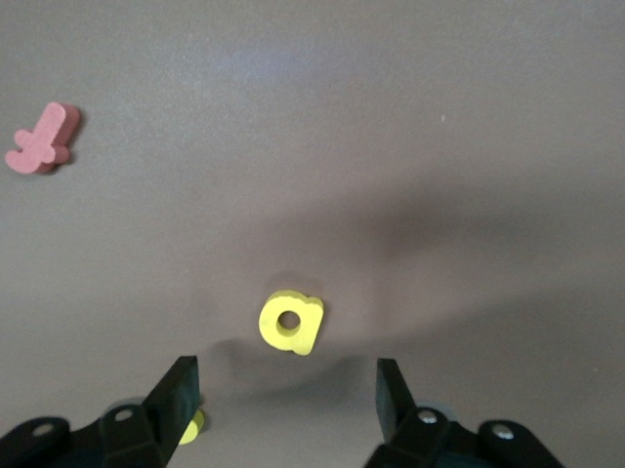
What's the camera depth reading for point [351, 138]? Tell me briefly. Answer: Estimated at 15.0 centimeters.
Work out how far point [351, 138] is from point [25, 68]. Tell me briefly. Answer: ~13.4 centimeters
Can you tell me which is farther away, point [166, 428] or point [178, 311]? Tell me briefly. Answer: Point [178, 311] is more distant.
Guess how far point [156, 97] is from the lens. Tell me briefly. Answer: The camera is 15.1 centimeters from point [156, 97].
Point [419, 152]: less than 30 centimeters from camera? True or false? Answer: True.
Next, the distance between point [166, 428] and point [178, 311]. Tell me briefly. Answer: It's about 5.7 centimeters.
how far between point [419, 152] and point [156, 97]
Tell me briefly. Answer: Close to 10.8 centimeters.
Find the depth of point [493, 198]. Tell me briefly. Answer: About 15.2 centimeters.
